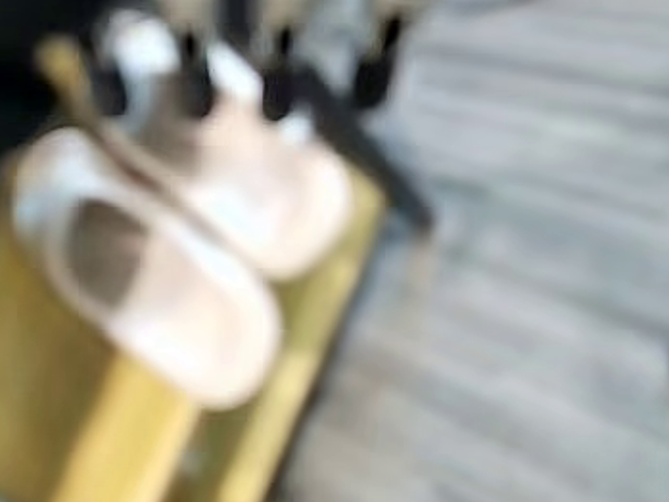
* **distance from camera to the point at (370, 273):** 0.69 m
* **measured depth of the point at (399, 317):** 0.67 m
* **the point at (137, 435) observed depth:** 0.40 m
* **depth to the point at (219, 447):** 0.57 m
* **the point at (161, 182) distance to camera:** 0.38 m
* **est. distance the point at (219, 447) to the point at (399, 317):** 0.23 m
* **the point at (186, 305) depth value:** 0.37 m
